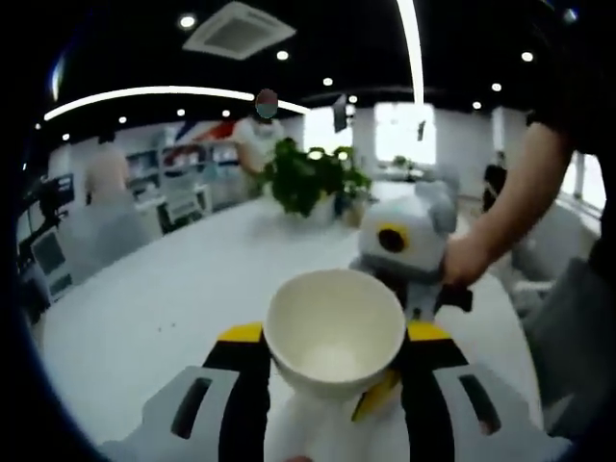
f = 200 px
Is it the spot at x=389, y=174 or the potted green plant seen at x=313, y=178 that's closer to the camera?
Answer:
The potted green plant seen at x=313, y=178.
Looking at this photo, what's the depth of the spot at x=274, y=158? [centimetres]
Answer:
Roughly 62.6 cm.
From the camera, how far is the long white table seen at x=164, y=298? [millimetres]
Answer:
Roughly 328 mm.
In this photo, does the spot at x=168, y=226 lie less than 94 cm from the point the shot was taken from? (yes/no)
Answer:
No.
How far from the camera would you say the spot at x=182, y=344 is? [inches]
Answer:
Roughly 9.1 in.
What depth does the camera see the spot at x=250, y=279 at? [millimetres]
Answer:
Roughly 419 mm.
